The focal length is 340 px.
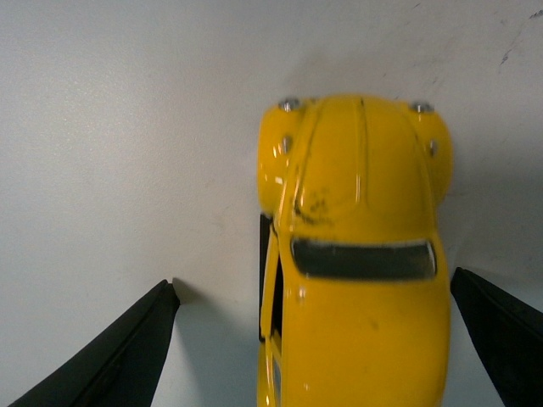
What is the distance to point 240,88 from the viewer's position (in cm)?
9.3

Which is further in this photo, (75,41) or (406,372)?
(75,41)

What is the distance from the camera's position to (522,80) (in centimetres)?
9.7

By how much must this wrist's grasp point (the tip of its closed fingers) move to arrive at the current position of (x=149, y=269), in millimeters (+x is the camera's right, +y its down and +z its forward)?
(-45, -4, 1)

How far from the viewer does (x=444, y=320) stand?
73 mm

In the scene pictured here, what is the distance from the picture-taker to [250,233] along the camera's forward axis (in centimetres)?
9.9

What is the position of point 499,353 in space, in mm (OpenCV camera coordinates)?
(54, 35, 80)

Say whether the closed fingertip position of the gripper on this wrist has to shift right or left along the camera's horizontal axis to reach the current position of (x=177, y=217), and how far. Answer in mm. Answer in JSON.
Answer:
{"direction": "left", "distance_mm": 35}

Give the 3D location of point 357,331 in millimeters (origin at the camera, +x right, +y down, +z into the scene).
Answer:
(18, 25, 69)

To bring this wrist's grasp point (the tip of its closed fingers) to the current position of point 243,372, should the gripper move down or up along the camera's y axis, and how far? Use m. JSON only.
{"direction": "down", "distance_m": 0.029}

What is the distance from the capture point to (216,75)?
9.2cm

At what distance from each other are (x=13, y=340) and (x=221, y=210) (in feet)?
0.27

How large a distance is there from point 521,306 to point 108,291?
11.1 centimetres

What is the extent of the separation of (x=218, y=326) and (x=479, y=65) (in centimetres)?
10.9

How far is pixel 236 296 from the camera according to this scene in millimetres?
102

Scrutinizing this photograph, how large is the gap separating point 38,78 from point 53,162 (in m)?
0.02

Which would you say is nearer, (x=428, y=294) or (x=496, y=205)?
(x=428, y=294)

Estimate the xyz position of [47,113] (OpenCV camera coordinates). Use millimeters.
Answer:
(-64, -27, 95)

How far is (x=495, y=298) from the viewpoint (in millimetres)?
80

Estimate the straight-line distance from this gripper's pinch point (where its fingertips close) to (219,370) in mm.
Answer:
38

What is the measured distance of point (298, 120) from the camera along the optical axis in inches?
2.89

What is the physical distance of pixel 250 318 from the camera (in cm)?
10.3

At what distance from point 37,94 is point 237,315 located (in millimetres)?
86

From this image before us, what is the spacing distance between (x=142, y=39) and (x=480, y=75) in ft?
0.32

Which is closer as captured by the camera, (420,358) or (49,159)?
(420,358)
